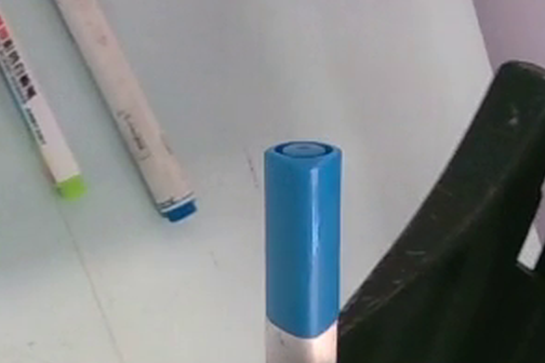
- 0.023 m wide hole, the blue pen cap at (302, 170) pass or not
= yes
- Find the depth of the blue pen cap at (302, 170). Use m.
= 0.122
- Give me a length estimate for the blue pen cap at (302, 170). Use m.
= 0.032
